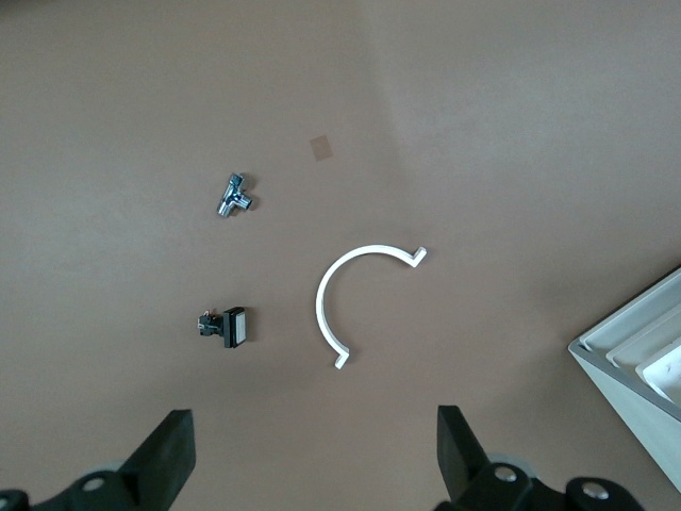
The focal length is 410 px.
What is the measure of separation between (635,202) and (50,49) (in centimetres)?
79.9

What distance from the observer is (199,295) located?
1.879 feet

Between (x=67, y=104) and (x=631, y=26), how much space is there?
738 millimetres

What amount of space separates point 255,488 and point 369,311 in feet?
1.03

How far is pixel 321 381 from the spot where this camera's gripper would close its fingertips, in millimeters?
430

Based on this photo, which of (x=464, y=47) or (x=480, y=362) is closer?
(x=464, y=47)

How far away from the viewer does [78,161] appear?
1.832ft

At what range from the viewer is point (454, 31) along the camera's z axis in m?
0.52

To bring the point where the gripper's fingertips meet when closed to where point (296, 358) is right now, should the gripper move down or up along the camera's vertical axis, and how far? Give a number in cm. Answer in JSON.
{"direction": "down", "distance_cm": 7.5}

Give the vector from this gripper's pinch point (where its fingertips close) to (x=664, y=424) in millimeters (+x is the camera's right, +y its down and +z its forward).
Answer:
(324, 98, 236)

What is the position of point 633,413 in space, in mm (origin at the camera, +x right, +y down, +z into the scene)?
(343, 182, 484)

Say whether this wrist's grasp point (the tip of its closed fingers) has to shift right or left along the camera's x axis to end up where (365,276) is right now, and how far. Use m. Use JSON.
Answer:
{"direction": "right", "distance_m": 0.040}

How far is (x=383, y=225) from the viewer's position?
21.73 inches

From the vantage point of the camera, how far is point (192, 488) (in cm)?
60.5

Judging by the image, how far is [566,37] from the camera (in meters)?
0.52

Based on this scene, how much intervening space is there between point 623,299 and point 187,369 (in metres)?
0.61

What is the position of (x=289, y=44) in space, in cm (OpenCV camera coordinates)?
(-7.0, -27.9, 53.0)

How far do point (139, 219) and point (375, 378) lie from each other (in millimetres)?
392

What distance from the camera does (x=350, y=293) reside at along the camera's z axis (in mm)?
564

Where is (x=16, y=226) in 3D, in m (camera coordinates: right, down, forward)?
(-0.459, -0.048, 0.572)

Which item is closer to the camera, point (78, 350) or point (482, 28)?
point (482, 28)

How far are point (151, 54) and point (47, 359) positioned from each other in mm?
454

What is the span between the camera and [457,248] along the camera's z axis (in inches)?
21.72

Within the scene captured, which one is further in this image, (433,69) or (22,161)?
(22,161)

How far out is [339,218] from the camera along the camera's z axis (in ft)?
1.81
